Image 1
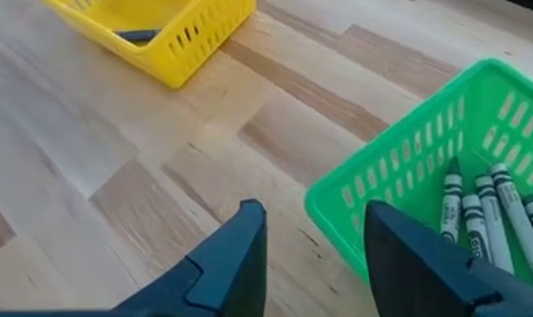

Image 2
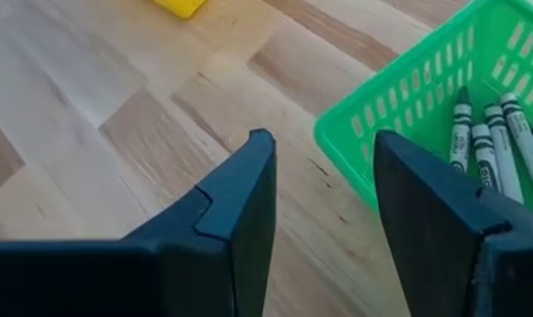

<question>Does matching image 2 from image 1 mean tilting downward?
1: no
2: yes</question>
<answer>2</answer>
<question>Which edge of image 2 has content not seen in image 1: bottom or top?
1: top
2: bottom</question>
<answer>2</answer>
